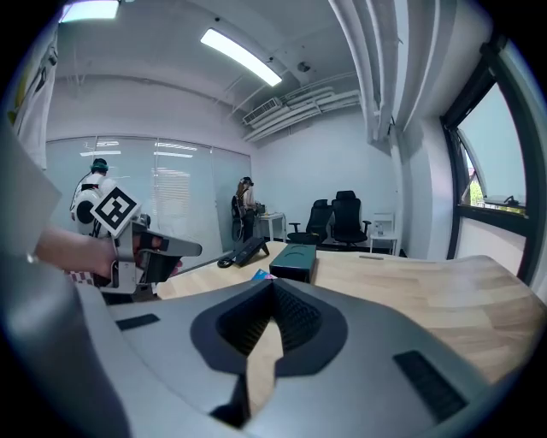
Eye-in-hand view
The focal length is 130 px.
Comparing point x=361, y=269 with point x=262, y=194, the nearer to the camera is point x=361, y=269.
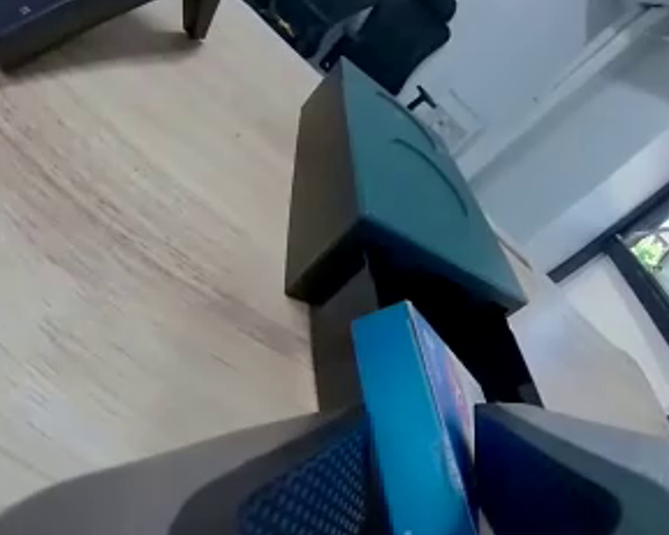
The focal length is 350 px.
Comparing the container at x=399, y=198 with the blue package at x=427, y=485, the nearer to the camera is the blue package.
